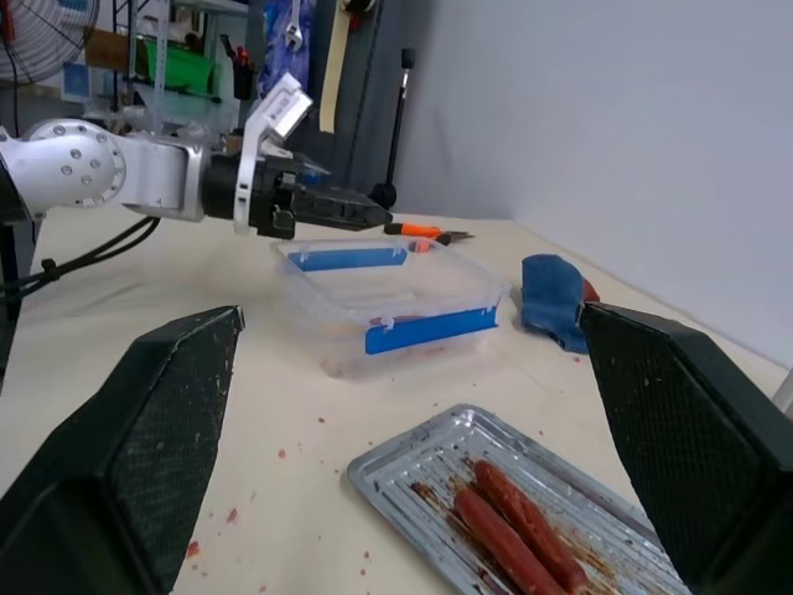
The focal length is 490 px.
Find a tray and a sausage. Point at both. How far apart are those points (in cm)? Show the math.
Tray: at (409, 476), depth ≈ 31.1 cm
Sausage: at (488, 527), depth ≈ 26.8 cm
Gap across the image ≈ 4.4 cm
Depth gap = 31.1 - 26.8 = 4.3 cm
Straight-line distance = sqrt(gap across the image^2 + depth gap^2) = sqrt(4.4^2 + 4.3^2) = 6.2 cm
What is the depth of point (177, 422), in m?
0.07
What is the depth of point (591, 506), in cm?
32.3
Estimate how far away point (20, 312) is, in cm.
38.2
